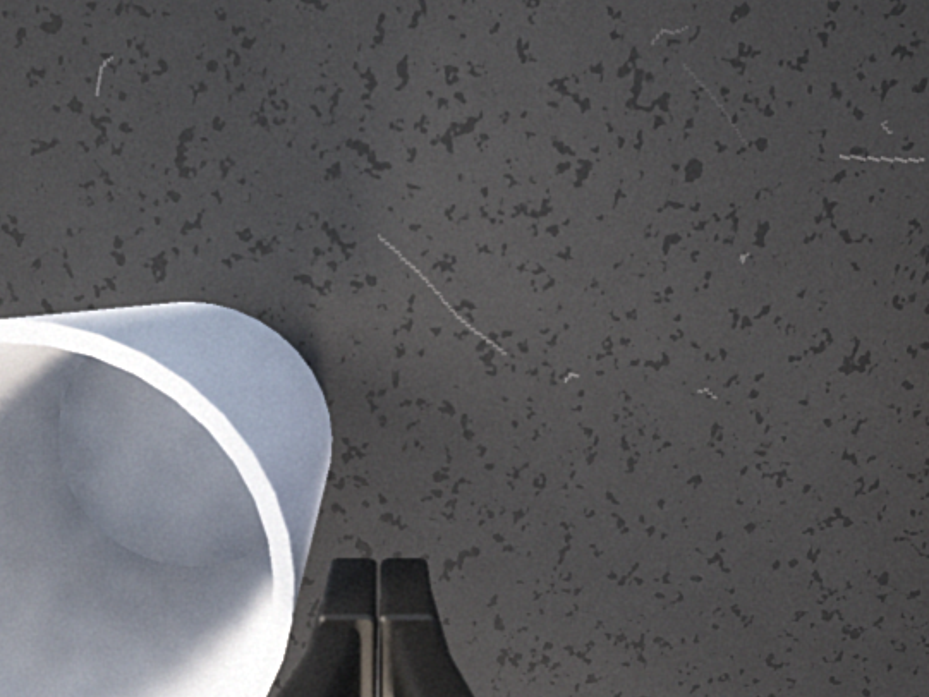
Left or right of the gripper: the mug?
Left.
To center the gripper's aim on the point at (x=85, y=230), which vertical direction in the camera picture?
Up.
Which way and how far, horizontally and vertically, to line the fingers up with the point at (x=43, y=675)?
Left 6.7 cm; down 2.0 cm.
